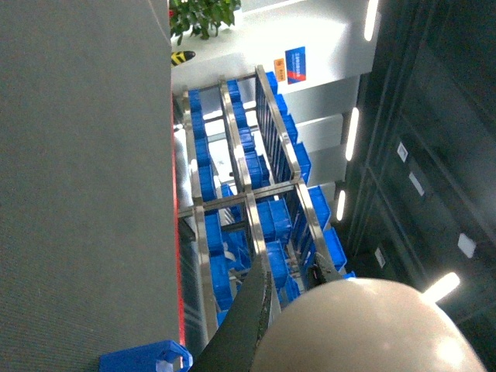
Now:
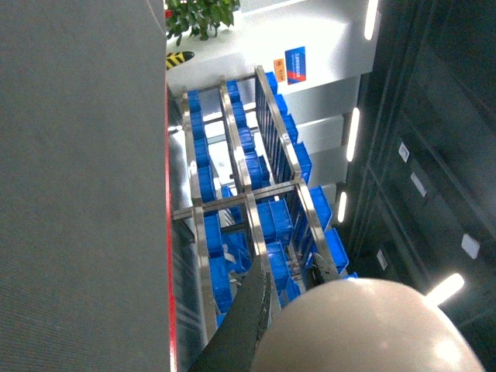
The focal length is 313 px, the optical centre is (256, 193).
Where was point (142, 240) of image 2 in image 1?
[154, 248]
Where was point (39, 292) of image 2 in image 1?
[76, 300]
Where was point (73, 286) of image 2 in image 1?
[101, 293]
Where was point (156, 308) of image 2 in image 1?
[168, 310]
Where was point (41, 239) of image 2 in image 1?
[76, 254]
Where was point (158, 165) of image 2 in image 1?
[166, 174]
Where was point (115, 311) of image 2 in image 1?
[134, 314]
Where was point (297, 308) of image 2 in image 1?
on the gripper
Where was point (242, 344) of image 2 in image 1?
on the gripper
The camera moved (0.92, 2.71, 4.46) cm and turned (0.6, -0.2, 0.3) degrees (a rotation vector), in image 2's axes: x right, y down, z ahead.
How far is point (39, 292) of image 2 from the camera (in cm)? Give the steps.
In image 1: (76, 300)
Lens distortion: small
Corrected for the turn = (76, 300) rotated by (-0.6, 0.2, -0.3) degrees = (77, 304)
Parallax in x = 77 - 39 = 38 px
Pixels from centre = 77 - 256 = -179 px
Depth = (focal length * move right - pixels from centre * move ahead) / parallax = (313 * 0.92 - (-179) * 4.46) / 38 = (287.96 - (-798.34)) / 38 = 1086.3 / 38 = 28.6 cm
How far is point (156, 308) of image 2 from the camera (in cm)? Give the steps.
In image 1: (168, 310)
Lens distortion: small
Corrected for the turn = (168, 310) rotated by (-0.6, 0.2, -0.3) degrees = (169, 314)
Parallax in x = 169 - 156 = 13 px
Pixels from centre = 169 - 256 = -87 px
Depth = (focal length * move right - pixels from centre * move ahead) / parallax = (313 * 0.92 - (-87) * 4.46) / 13 = (287.96 - (-388.02)) / 13 = 675.98 / 13 = 52.0 cm
